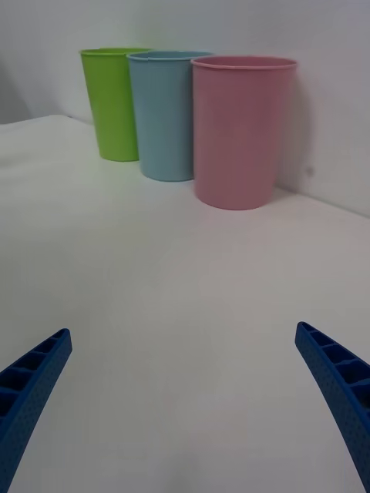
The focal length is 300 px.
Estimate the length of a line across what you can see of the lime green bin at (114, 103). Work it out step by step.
Physical size ≈ 26.9 cm
Edges: (116, 48), (116, 161)
Apparent size = 161 − 48 = 113 px
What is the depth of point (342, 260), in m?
0.42
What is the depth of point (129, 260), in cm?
42.1
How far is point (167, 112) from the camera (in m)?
0.54
